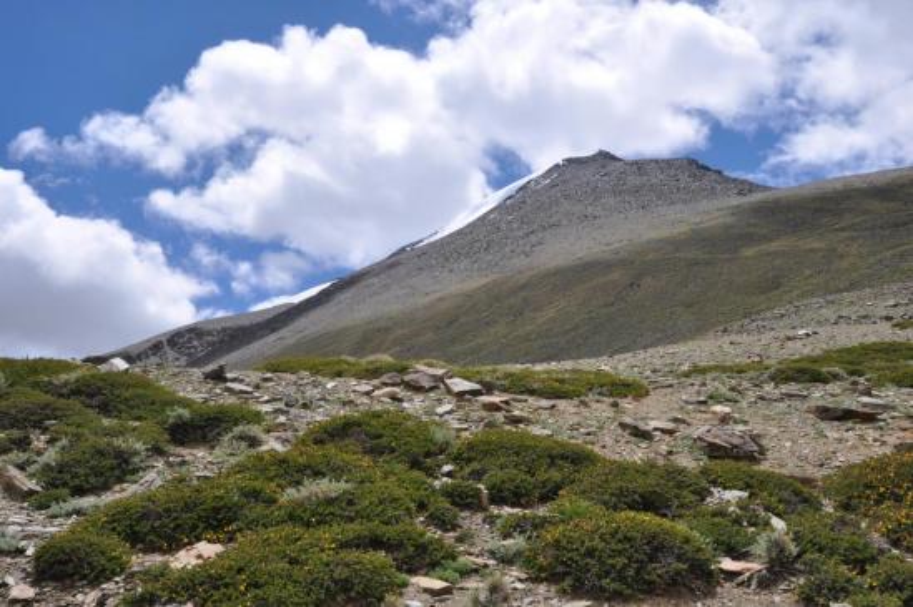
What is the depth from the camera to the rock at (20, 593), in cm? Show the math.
Opposite edges: (7, 592), (37, 592)
Physical span parallel to the image plane ≈ 33.1 cm
Span in the image = 37 − 7 = 30 px
Focal length ≈ 840 px
Depth = focal length × physical span / span in the image = 840 × 33.1 / 30 = 926.8 cm
